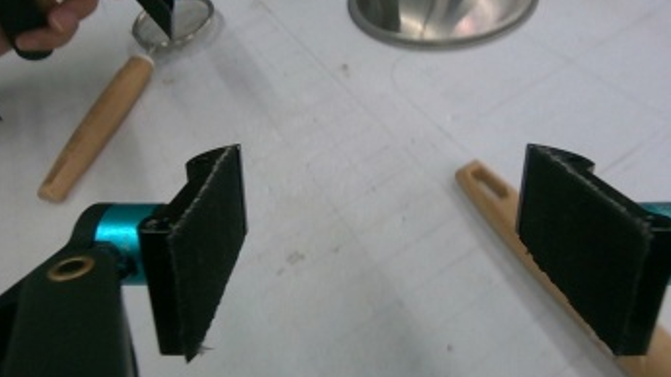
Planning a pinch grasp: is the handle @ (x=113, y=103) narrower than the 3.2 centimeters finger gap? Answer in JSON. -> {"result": true}
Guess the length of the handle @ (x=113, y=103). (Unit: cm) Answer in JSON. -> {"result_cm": 12}
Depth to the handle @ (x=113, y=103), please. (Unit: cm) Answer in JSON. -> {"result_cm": 29}
